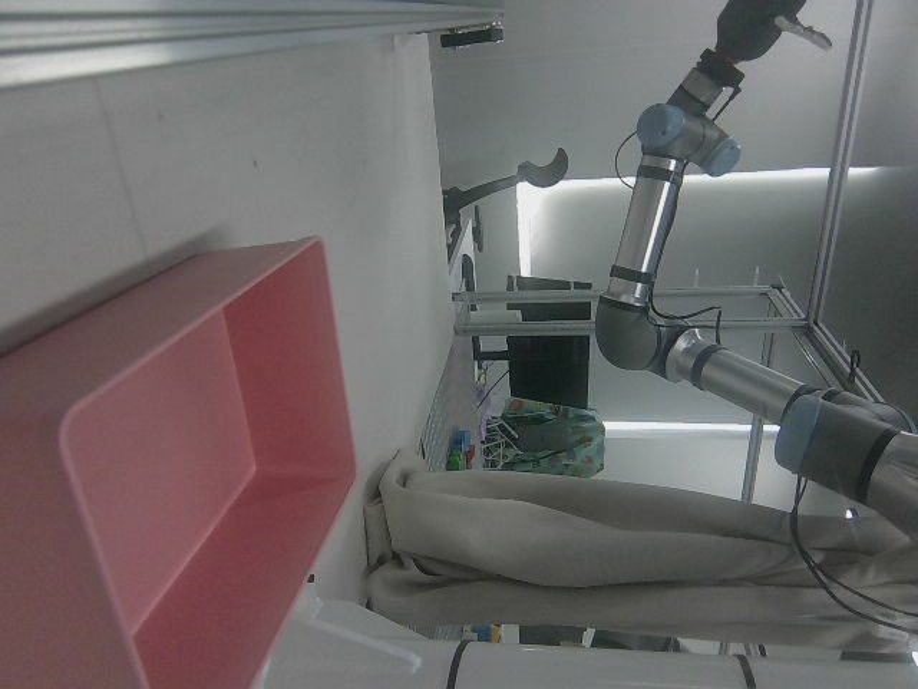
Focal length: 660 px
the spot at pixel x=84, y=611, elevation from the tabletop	85 millimeters
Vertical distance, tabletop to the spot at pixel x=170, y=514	0 millimeters
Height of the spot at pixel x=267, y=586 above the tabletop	80 millimeters
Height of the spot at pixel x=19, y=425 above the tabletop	84 millimeters
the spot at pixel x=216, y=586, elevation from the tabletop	40 millimeters
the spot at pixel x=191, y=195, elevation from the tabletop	0 millimeters
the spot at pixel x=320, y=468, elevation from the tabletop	68 millimeters
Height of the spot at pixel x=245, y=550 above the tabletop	43 millimeters
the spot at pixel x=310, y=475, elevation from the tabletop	57 millimeters
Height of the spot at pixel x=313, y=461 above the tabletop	61 millimeters
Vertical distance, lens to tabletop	300 millimeters
